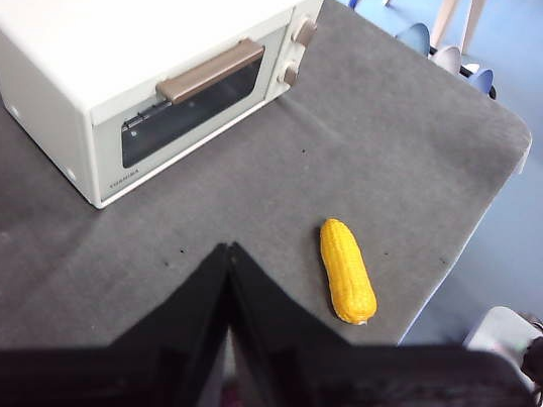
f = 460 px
**Question:** Looking at the picture, what's the actual width of the yellow corn cob @ (351, 290), in cm?
**Answer:** 4 cm or so.

**Question:** How long is the yellow corn cob @ (351, 290) at its longest point, in cm?
**Answer:** I'd put the yellow corn cob @ (351, 290) at 13 cm.

